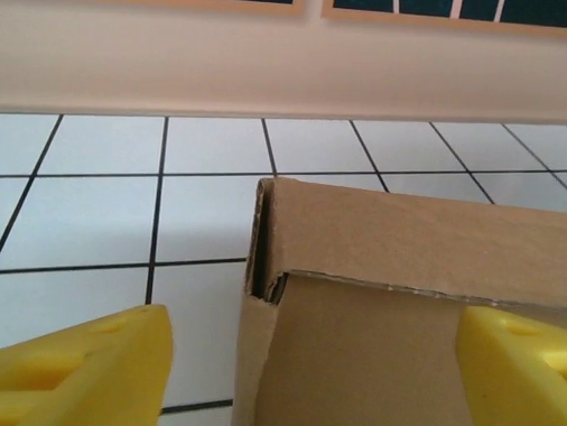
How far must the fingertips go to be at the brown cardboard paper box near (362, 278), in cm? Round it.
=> 3 cm.
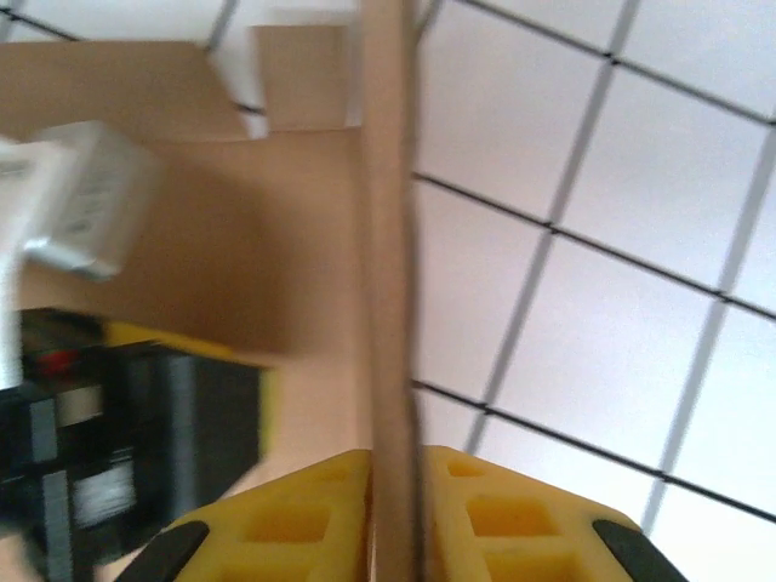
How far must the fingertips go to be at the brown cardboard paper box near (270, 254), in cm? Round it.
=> 17 cm.
